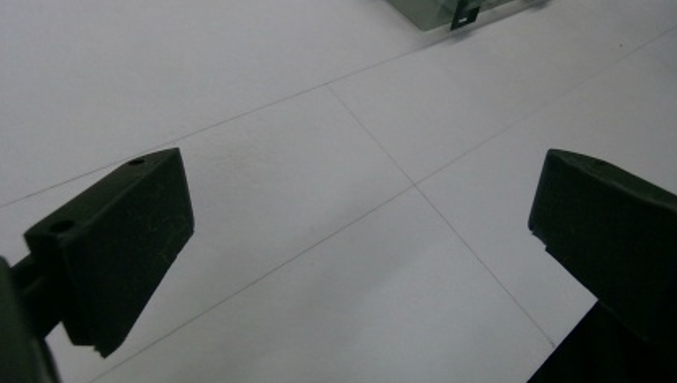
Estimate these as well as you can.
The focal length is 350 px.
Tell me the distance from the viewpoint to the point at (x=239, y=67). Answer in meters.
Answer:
Looks like 0.23 m.
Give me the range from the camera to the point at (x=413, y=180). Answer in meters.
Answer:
Roughly 0.21 m.
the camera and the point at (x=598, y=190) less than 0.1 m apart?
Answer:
Yes.
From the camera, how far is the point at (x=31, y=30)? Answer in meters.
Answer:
Approximately 0.22 m.
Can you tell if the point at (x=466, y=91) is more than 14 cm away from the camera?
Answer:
Yes.
